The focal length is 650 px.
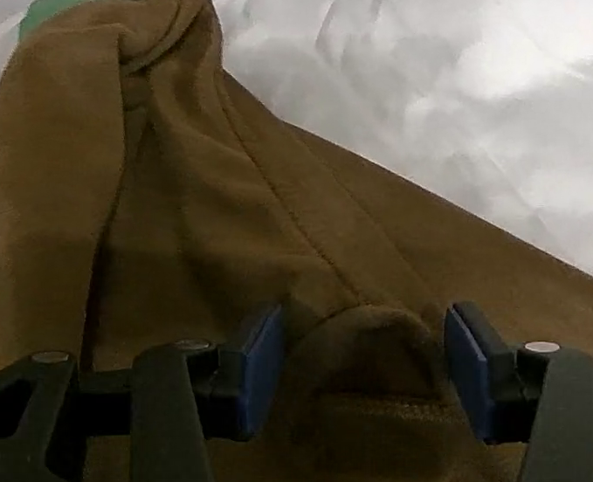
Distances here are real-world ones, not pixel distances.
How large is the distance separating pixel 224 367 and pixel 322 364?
64 millimetres

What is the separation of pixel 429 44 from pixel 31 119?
0.532 ft

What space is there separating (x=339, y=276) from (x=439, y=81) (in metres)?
0.113

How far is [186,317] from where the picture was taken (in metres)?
0.170

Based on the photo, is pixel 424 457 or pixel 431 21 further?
pixel 431 21

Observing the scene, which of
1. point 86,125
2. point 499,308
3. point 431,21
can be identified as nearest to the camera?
point 86,125

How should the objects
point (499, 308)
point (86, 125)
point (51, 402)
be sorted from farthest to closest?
point (499, 308), point (86, 125), point (51, 402)

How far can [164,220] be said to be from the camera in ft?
0.596

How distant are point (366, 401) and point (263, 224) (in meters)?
0.056

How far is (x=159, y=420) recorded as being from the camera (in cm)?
7.8

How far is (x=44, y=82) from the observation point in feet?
0.546

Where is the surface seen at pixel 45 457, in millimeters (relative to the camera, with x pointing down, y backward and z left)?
(25, -68, 29)

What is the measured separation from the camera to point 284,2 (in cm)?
28.1

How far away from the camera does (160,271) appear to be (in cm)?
17.4

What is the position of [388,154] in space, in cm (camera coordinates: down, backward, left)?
(-3.2, -23.5, -3.3)

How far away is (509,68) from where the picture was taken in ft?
0.795

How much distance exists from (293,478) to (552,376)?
0.312 ft

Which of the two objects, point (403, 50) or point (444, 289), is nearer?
point (444, 289)

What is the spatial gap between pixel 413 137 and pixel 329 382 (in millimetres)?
107

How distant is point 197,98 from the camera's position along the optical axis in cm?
21.3

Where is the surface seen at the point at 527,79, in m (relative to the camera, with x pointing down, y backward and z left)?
(-0.063, -0.240, -0.091)

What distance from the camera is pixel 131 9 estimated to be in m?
0.205

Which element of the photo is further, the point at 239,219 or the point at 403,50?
the point at 403,50
